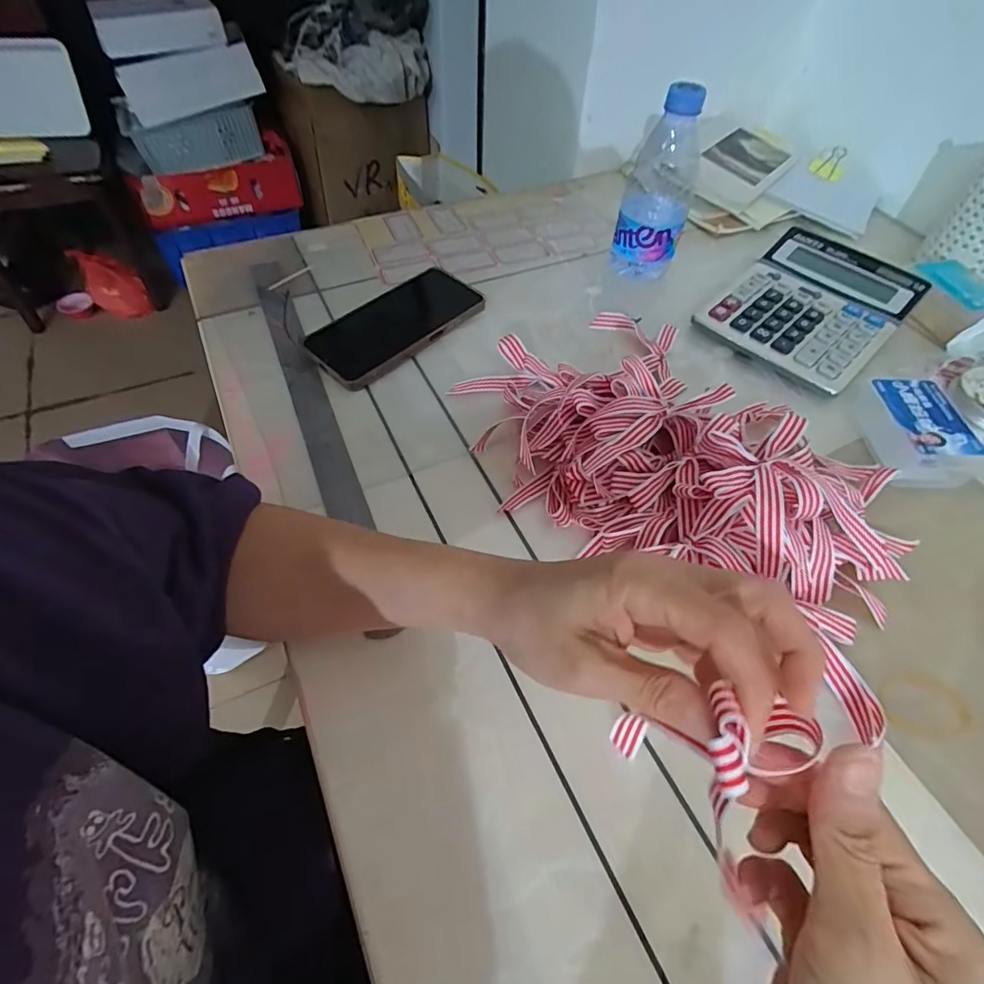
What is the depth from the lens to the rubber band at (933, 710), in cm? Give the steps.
Edge pixels: (879, 693), (975, 720)
Actual span parallel to the image plane ≈ 5.8 cm
Span in pixels = √((975 - 879)² + (720 - 693)²) = 100 px
Focal length ≈ 520 px
Distance from the camera = focal length · actual span / span in pixels = 520 · 5.8 / 100 = 30.2 cm
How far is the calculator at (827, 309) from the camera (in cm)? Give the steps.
Edge pixels: (693, 321), (930, 286)
Actual span parallel to the image plane ≈ 23.2 cm
Span in pixels = √((930 - 693)² + (321 - 286)²) = 240 px
Distance from the camera = focal length · actual span / span in pixels = 520 · 23.2 / 240 = 50.3 cm
